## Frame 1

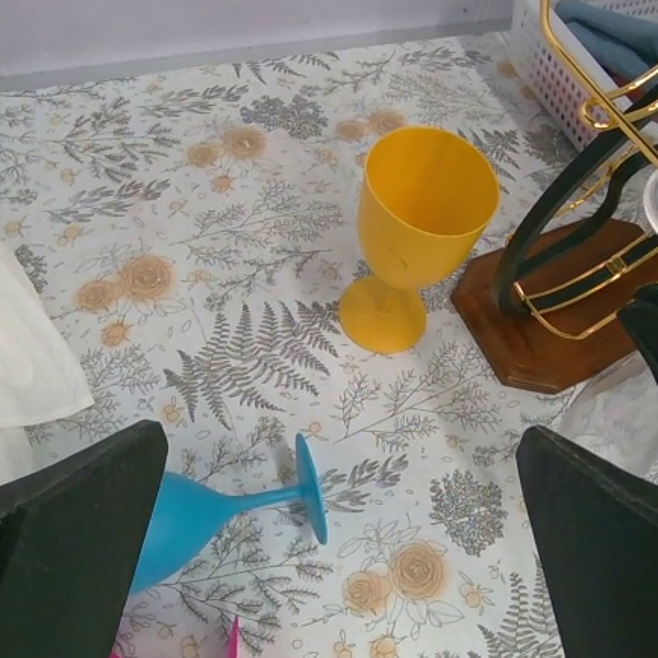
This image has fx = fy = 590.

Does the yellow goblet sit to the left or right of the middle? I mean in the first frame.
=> right
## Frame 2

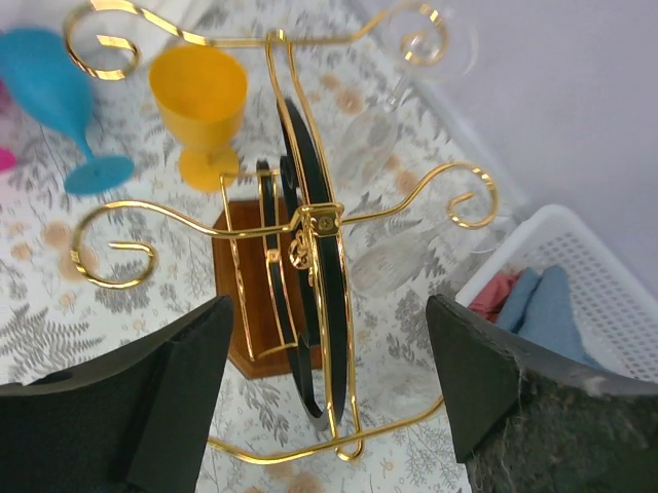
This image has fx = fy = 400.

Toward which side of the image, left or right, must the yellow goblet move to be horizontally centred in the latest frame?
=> right
